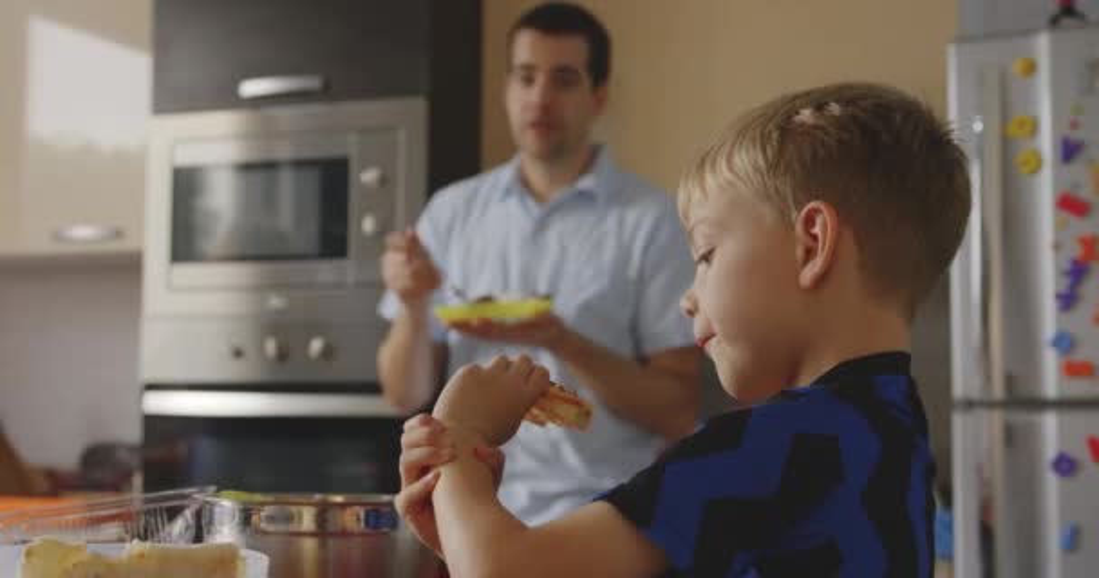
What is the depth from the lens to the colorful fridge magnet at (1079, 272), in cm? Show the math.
Edge pixels: (1084, 260), (1069, 288)
True span across the view ≈ 5.7 cm
Apparent span = sqrt((1084 - 1069)^2 + (288 - 260)^2) = 32 px
Focal length ≈ 1320 px
Distance = focal length * true span / apparent span = 1320 * 5.7 / 32 = 235.1 cm
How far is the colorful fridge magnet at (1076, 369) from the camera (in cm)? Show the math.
Edge pixels: (1061, 368), (1096, 368)
True span across the view ≈ 6.2 cm
Apparent span = 1096 - 1061 = 35 px
Distance = focal length * true span / apparent span = 1320 * 6.2 / 35 = 233.8 cm
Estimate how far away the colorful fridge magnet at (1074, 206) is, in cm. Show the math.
Edge pixels: (1057, 198), (1091, 211)
True span across the view ≈ 6.5 cm
Apparent span = sqrt((1091 - 1057)^2 + (211 - 198)^2) = 36 px
Distance = focal length * true span / apparent span = 1320 * 6.5 / 36 = 238.3 cm
